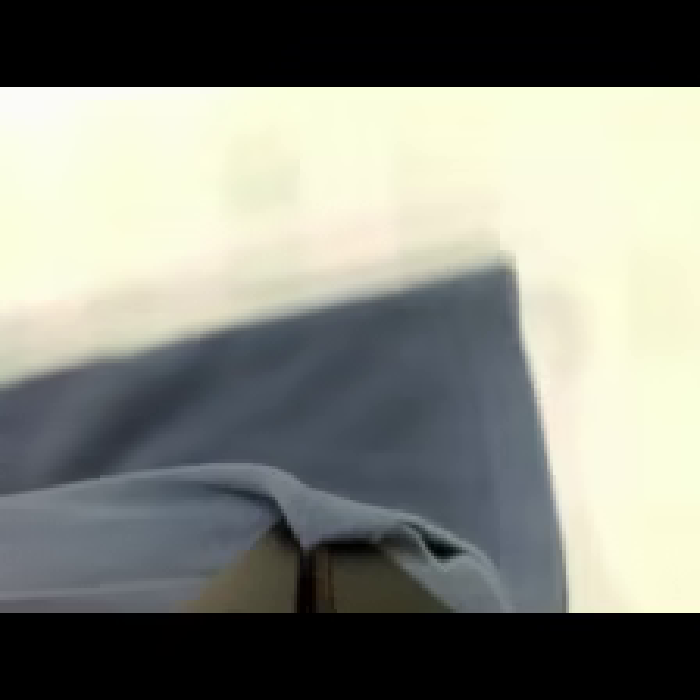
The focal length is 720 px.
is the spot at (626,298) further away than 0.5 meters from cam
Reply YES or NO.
NO
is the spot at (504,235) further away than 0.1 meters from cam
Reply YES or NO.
YES
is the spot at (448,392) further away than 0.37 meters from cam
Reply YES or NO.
NO
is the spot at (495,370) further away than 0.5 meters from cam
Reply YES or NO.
NO
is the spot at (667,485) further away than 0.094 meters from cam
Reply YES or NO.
YES
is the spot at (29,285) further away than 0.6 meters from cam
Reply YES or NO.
NO
